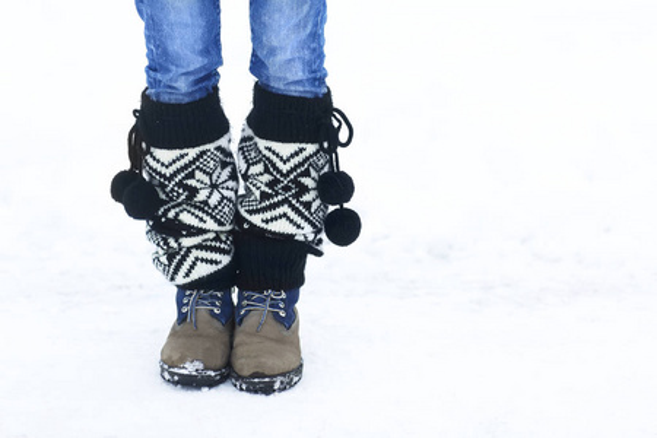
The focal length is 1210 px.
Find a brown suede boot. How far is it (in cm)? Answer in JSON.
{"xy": [266, 342], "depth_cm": 185.2}
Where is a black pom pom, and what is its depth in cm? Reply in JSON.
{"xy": [142, 200], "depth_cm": 179.6}
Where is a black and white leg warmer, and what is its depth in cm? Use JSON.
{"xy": [281, 189], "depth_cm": 184.1}
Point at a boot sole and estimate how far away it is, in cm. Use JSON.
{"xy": [267, 381], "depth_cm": 181.0}
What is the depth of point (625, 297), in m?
2.22
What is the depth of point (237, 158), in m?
1.90
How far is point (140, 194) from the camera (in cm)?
179.5
